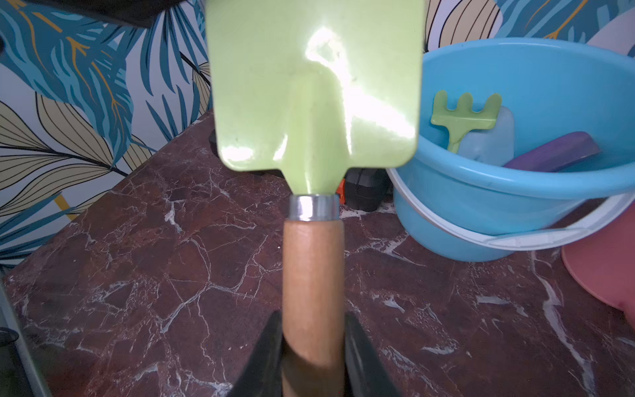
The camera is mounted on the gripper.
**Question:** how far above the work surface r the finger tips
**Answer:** The drop is 209 mm.

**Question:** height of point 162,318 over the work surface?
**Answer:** It's 0 mm up.

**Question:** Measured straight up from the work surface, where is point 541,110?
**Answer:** It's 125 mm up.

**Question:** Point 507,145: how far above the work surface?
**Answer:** Its height is 89 mm.

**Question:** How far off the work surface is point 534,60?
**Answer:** It's 168 mm up.

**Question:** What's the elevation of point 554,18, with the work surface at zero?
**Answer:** It's 145 mm up.

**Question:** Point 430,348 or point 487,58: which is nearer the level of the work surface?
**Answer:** It's point 430,348.

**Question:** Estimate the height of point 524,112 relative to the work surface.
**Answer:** Its height is 116 mm.

